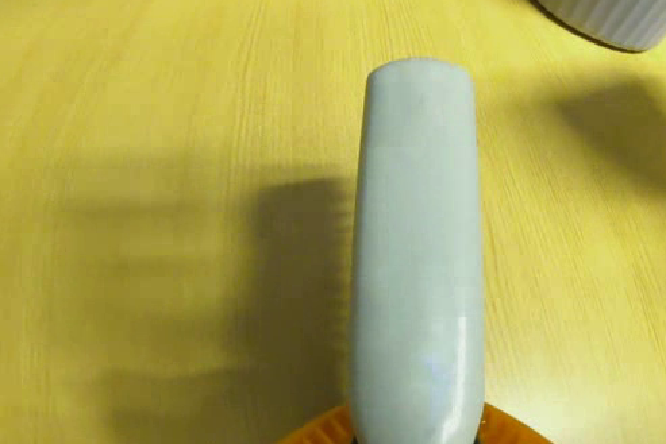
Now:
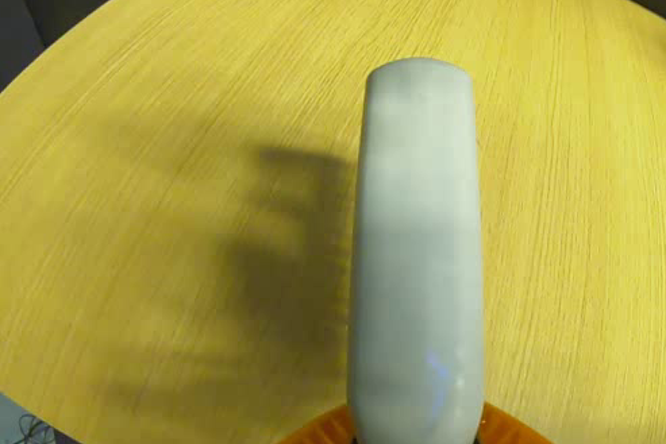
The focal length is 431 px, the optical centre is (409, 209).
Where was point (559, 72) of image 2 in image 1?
[243, 23]
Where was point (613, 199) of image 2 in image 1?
[293, 134]
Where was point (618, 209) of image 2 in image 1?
[299, 144]
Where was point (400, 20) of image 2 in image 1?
[84, 46]
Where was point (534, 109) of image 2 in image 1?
[199, 75]
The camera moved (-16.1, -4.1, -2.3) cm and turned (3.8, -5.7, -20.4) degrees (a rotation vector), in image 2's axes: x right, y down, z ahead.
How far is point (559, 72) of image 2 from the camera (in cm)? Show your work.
Match in image 1: (243, 23)
Lens distortion: too large to triangulate
Estimated depth ≈ 32.6 cm
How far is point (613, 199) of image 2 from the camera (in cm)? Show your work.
Match in image 1: (293, 134)
Lens distortion: too large to triangulate
Estimated depth ≈ 26.7 cm
